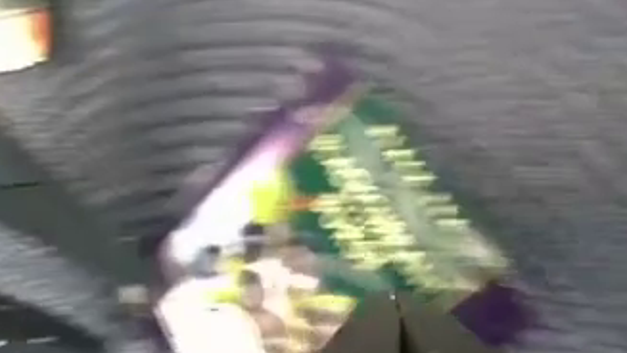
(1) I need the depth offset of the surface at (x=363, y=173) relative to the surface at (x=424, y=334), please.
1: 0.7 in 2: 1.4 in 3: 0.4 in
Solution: 2
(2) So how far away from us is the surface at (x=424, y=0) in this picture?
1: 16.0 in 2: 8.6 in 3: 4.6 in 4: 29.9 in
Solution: 3
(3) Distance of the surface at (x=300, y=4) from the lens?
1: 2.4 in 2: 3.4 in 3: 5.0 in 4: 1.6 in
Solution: 3
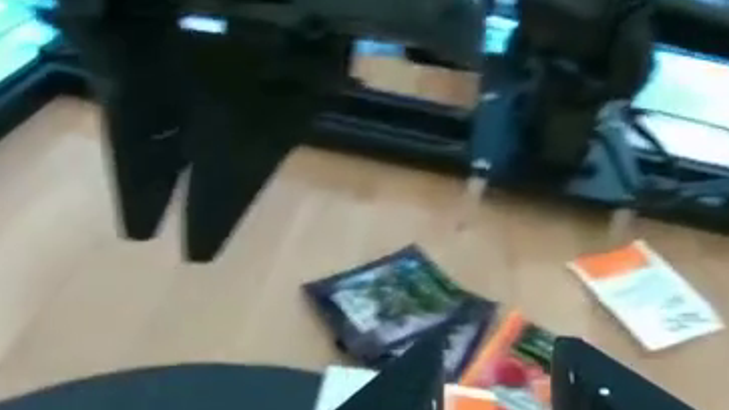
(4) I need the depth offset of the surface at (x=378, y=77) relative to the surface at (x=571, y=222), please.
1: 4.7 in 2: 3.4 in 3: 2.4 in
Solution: 1
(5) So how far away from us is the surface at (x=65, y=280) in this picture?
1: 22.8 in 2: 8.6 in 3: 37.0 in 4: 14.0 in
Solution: 4
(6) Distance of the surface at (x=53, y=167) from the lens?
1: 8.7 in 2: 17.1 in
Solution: 2
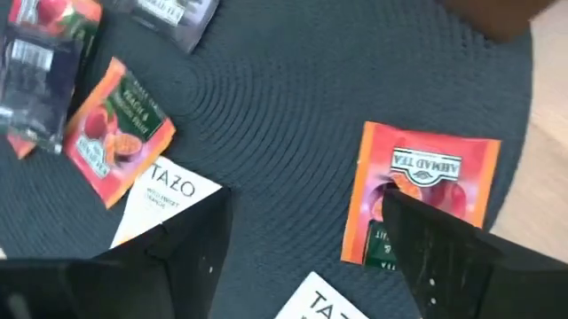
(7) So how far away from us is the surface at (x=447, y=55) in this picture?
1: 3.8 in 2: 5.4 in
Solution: 2
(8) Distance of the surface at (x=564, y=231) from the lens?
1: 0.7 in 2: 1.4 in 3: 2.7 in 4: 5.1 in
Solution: 4
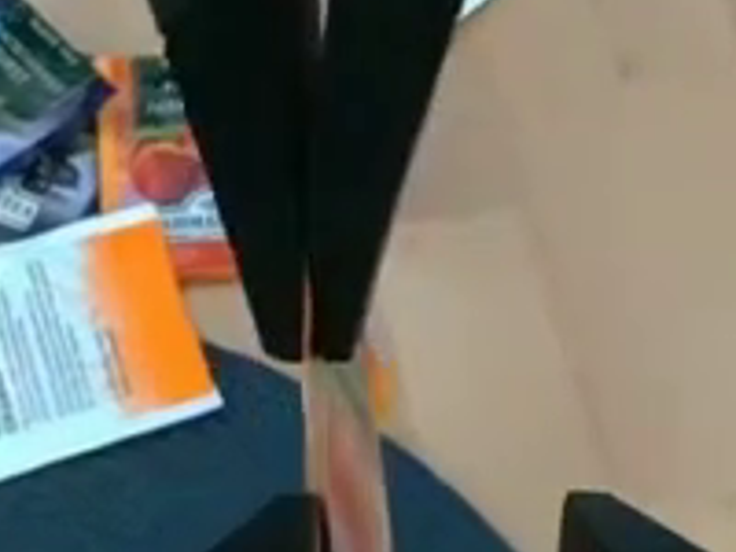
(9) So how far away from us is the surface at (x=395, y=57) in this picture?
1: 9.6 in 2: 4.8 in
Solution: 2
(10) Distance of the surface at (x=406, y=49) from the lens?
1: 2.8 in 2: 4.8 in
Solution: 2
